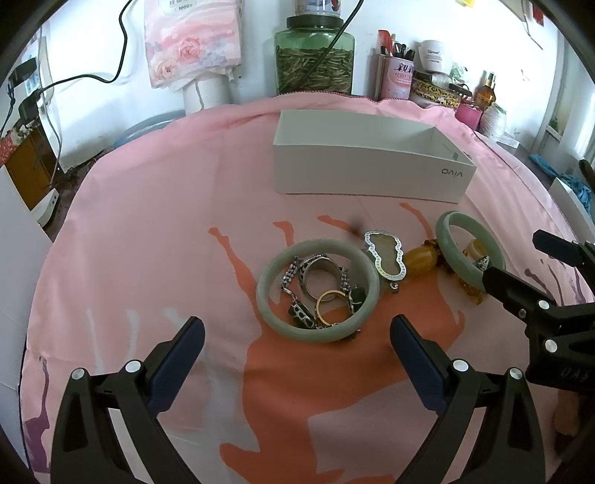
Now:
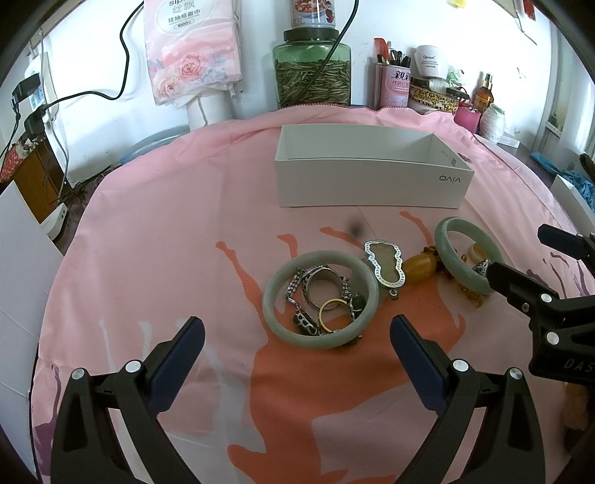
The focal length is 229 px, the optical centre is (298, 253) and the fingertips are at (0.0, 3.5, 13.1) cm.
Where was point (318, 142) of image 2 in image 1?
[317, 128]
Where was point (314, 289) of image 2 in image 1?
[311, 279]
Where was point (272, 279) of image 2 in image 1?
[267, 268]
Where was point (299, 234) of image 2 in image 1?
[296, 222]
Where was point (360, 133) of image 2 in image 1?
[361, 122]
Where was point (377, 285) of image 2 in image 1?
[378, 277]
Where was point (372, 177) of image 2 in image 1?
[373, 165]
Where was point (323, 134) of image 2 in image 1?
[323, 121]
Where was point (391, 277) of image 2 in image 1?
[391, 269]
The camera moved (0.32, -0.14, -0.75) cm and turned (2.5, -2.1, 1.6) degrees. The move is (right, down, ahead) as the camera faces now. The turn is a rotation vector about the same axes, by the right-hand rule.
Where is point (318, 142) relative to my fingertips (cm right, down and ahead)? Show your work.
Match in image 1: (317, 128)
Lens distortion: too large to triangulate
Estimated depth ≈ 22.6 cm
Right of the camera ≈ 2.2 cm
Down from the camera ≈ -12.0 cm
From the fingertips = (right, down, depth) − fingertips = (2.2, -12.0, 22.6) − (0.0, 3.5, 13.1) = (2.2, -15.5, 9.5) cm
Between the fingers? no
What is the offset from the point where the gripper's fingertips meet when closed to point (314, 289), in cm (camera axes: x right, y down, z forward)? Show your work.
Match in image 1: (311, 279)
Lens distortion: small
With the camera's turn undone = (311, 279) rotated by (-2.5, 2.1, -1.6) degrees = (320, 289)
Parallax in x = 320 − 314 = 6 px, too small to triangulate
Estimated depth ≈ 14.6 cm
Right of the camera = (x − centre x) × depth ÷ focal length = (314 − 298) × 14.6 ÷ 229 = 1.0 cm
Down from the camera = (y − centre y) × depth ÷ focal length = (289 − 253) × 14.6 ÷ 229 = 2.3 cm
From the fingertips = (right, down, depth) − fingertips = (1.0, 2.3, 14.6) − (0.0, 3.5, 13.1) = (1.0, -1.2, 1.5) cm
Between the fingers? no
